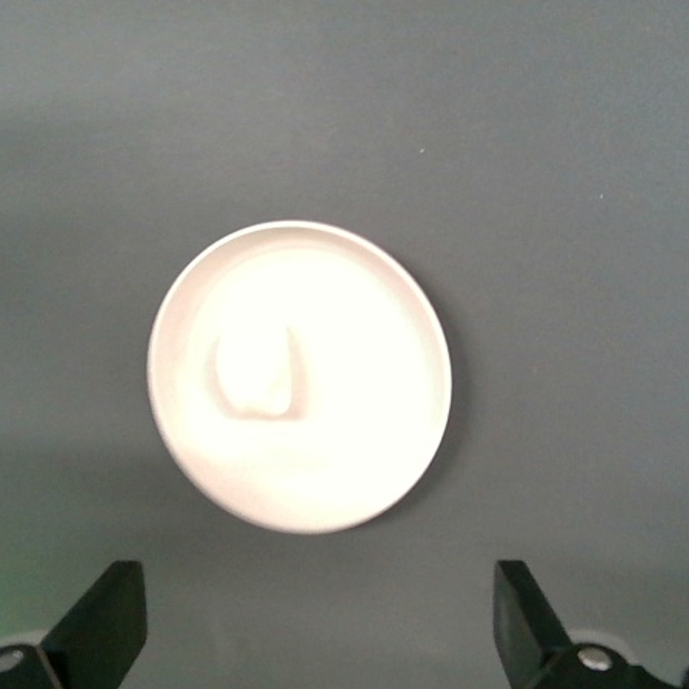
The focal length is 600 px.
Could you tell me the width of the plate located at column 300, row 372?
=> 19.6 centimeters.
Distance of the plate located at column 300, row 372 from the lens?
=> 39.0 centimeters.
